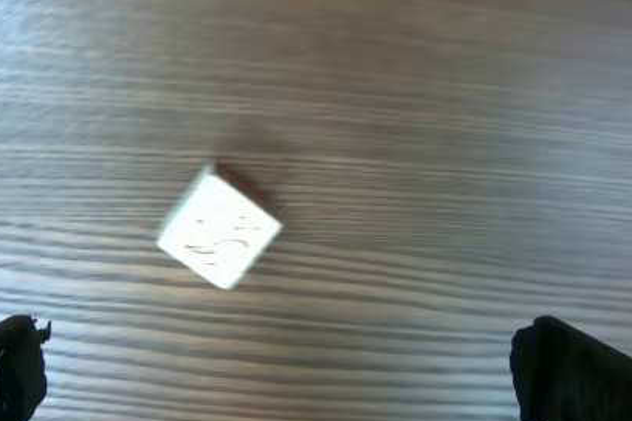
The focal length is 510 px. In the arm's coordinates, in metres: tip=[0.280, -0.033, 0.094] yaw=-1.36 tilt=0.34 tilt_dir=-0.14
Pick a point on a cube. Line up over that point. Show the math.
Cube: pixel (220, 228)
Going straight down, the gripper lands at: (259, 232)
Error right in the picture ≈ -0.014 m
Error up in the picture ≈ 0.003 m
Picture right, in the arm's axes = (cos(yaw), sin(yaw)) = (cos(-1.36), sin(-1.36)) = (0.209, -0.978)
Picture up, in the arm's axes = (-sin(yaw), cos(yaw)) = (0.978, 0.209)
Move = error right × picture right + error up × picture up = -0.014 × (0.209, -0.978) + 0.003 × (0.978, 0.209) = (0.000, 0.014) m
Goal = tip + move = (0.280, -0.033) + (0.000, 0.014) = (0.280, -0.019) m
Distance to move = √(0.000² + 0.014²) = 0.014 m
Lined up before the move (within 0.02 m)? 0.014 < 0.02, so yes
